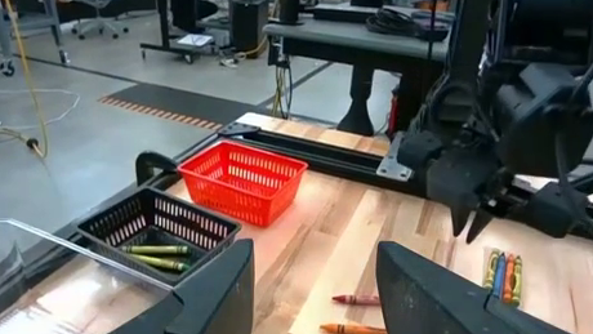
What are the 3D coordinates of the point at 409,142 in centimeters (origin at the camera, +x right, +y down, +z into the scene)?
(12.9, -2.8, 49.0)

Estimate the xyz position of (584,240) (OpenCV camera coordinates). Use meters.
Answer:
(0.391, 0.100, 0.574)

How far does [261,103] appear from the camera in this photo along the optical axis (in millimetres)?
3367

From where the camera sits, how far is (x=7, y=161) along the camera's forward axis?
233.6 centimetres

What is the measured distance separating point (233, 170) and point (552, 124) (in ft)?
1.49

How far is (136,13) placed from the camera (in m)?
5.69

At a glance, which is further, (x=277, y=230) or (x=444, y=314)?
(x=277, y=230)

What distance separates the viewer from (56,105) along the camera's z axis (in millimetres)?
3152

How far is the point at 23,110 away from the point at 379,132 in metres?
2.59

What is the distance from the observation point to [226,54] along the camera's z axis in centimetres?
448.6

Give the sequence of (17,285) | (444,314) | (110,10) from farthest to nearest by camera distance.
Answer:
1. (110,10)
2. (17,285)
3. (444,314)

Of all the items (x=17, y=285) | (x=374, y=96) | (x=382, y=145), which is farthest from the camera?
(x=374, y=96)

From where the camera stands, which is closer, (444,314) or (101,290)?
(444,314)

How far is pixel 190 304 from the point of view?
6.8 centimetres

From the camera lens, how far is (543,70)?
33.1cm

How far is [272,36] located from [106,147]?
1.91 meters

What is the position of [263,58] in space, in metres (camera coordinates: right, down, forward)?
(-0.362, -1.162, 4.541)

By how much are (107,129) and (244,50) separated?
219.5 centimetres

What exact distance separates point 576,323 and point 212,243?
408 millimetres

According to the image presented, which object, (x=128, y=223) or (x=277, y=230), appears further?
(x=277, y=230)

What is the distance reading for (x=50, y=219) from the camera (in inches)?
74.30

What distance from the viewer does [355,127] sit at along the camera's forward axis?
291.1cm

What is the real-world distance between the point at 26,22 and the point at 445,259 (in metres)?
4.77
